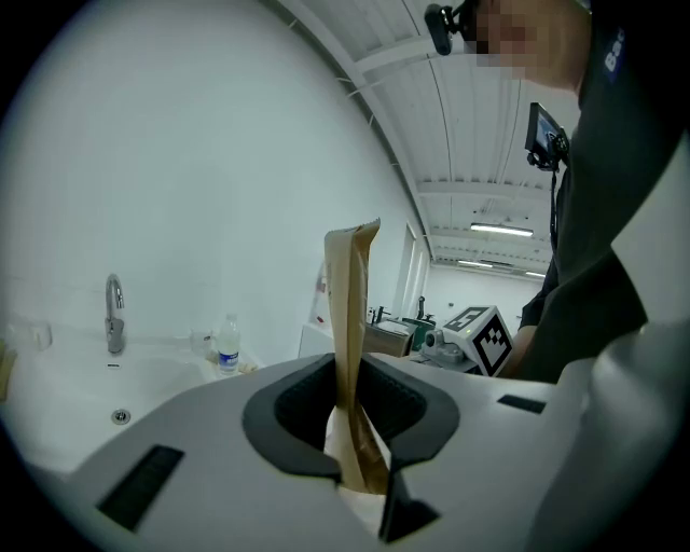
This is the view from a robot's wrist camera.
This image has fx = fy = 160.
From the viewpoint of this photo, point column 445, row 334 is 0.186 m away.
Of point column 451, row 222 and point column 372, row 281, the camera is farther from point column 451, row 222.
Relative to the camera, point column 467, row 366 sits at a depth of 0.136 m.
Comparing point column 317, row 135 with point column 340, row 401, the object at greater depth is point column 317, row 135.
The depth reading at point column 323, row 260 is 1.081 m.
